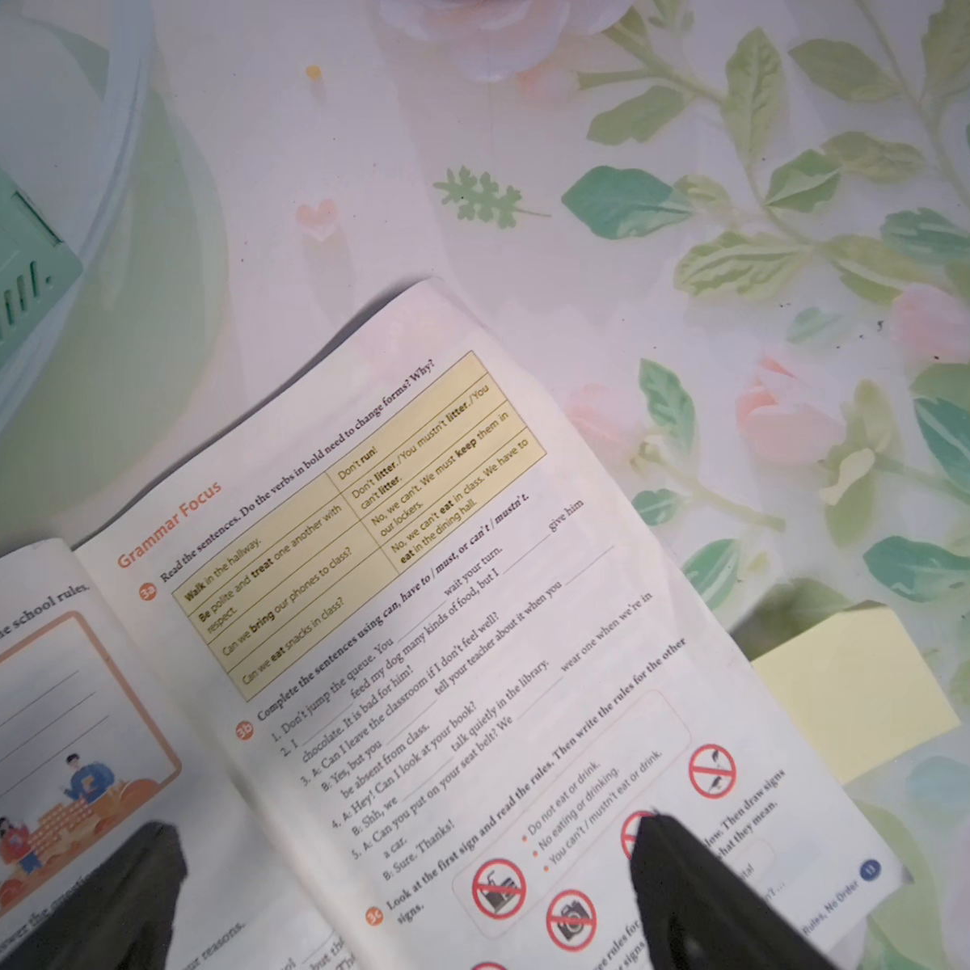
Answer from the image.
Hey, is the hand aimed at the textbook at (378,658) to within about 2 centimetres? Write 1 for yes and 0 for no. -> 0
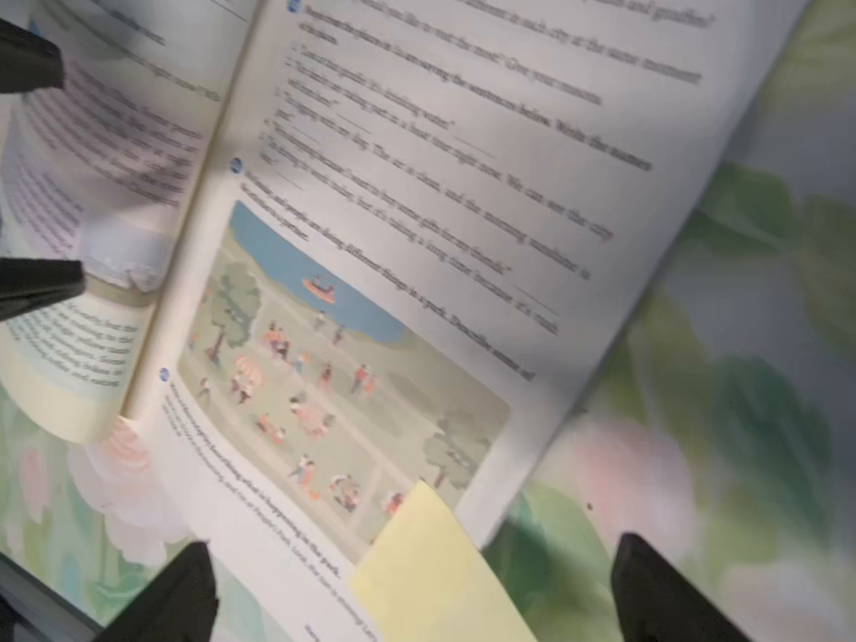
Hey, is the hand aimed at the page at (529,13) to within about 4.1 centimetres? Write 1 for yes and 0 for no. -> 0
